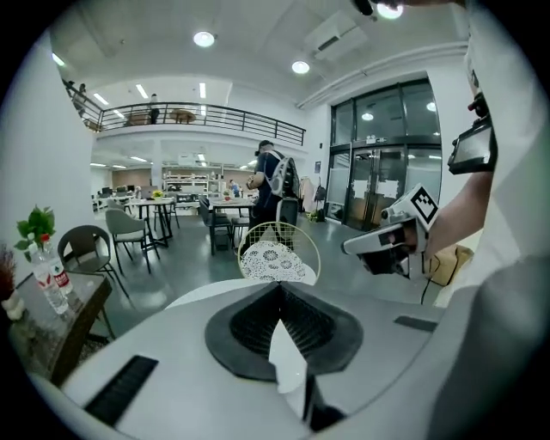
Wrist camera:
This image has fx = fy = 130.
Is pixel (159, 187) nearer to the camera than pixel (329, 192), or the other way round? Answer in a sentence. I'd say pixel (159, 187).
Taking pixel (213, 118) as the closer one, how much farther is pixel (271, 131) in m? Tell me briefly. 0.82 meters more distance.
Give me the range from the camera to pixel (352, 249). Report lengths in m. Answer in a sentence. I'd estimate 0.20 meters.
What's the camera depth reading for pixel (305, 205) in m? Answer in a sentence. I'd say 4.34 meters.
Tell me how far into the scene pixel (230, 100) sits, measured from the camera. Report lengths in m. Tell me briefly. Somewhere near 3.38 meters.
